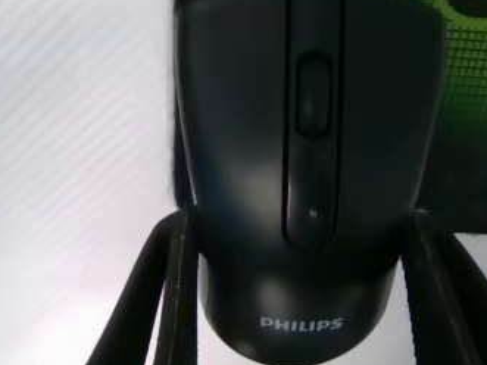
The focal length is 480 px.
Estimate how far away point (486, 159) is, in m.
0.225
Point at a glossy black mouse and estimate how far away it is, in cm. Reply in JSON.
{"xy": [297, 130], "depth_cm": 9.7}
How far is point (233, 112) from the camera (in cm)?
9.9
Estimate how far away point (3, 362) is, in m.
0.256
